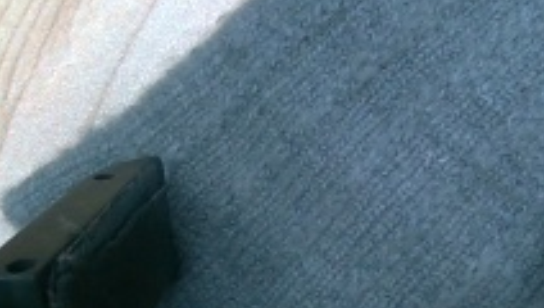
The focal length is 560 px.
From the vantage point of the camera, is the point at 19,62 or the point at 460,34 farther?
the point at 19,62

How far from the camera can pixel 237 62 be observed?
0.110 m

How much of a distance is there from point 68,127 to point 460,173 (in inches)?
3.13

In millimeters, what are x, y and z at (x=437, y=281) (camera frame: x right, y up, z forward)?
(30, -23, 95)

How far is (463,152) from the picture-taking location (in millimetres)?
99

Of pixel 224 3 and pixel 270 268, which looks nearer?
pixel 270 268

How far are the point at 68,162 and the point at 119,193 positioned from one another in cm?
3.8

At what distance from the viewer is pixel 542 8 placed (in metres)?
0.103

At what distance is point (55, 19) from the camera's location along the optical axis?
126mm

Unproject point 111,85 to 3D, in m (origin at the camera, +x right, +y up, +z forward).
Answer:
(-0.032, 0.014, 0.122)

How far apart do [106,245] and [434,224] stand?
5.5 cm

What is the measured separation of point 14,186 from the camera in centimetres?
12.1

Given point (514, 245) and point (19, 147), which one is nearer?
point (514, 245)

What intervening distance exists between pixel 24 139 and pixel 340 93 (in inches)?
2.58

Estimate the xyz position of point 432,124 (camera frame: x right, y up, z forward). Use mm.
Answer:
(30, 5, 101)

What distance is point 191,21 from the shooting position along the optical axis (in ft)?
0.403

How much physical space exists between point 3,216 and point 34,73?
1.18 inches

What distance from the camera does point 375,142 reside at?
0.335 ft

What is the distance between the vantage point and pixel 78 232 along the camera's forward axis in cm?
7.5

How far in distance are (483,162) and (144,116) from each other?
6.5 centimetres

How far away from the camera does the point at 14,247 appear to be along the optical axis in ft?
0.239
